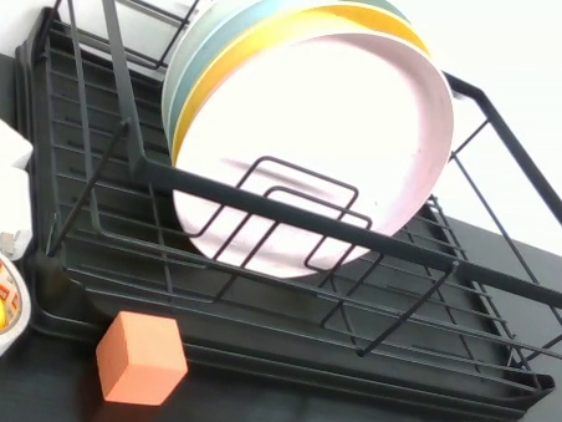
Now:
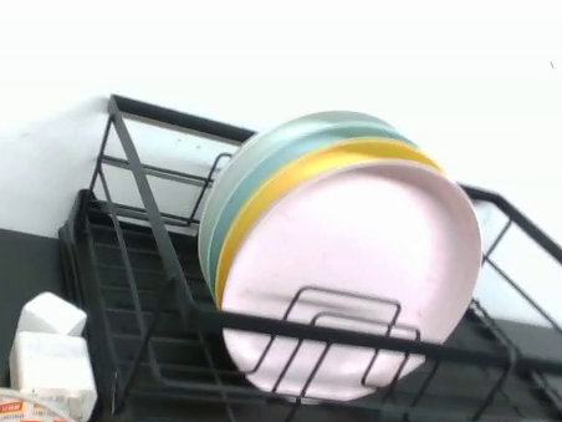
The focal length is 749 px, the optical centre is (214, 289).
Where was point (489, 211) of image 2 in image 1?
[468, 106]
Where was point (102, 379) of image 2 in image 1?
[41, 217]
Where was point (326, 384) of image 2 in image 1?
[268, 259]
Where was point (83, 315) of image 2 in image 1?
[30, 147]
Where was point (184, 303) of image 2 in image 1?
[134, 153]
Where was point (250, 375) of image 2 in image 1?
[194, 238]
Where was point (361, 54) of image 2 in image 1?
out of view
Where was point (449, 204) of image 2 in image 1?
[429, 92]
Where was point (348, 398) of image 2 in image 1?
[288, 277]
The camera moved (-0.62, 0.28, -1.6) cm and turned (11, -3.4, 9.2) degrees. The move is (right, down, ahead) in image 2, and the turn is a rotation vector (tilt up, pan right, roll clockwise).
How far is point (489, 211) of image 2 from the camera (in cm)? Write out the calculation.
In image 1: (468, 106)
Lens distortion: small
Without the rotation = (468, 106) rotated by (-11, 3.4, -9.2) degrees = (488, 210)
Disparity in x = 488 − 489 = -1 px, too small to triangulate
Depth by eye ≈ 79.7 cm
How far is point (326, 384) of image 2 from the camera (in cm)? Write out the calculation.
In image 1: (268, 259)
Lens distortion: small
Without the rotation = (268, 259) rotated by (-11, 3.4, -9.2) degrees = (320, 391)
Disparity in y = 391 − 384 = 7 px, too small to triangulate
Depth by eye ≈ 56.2 cm
